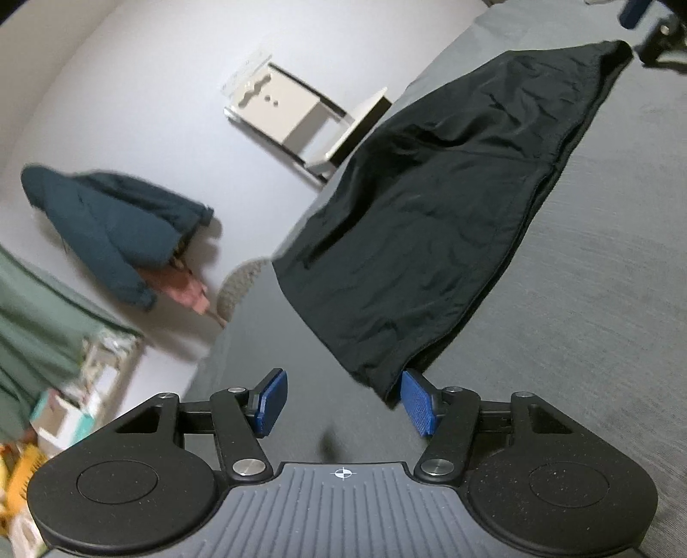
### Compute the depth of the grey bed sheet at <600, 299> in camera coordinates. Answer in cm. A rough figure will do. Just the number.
11

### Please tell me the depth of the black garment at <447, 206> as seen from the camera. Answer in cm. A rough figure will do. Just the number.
23

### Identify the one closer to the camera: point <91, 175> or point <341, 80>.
point <91, 175>

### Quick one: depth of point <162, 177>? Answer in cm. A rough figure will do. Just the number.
130

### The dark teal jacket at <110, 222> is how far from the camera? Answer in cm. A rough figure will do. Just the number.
97

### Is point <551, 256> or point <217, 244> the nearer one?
point <551, 256>

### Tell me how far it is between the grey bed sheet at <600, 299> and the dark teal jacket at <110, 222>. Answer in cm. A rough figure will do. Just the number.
135

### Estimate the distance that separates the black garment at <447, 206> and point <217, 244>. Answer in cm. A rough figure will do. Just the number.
148

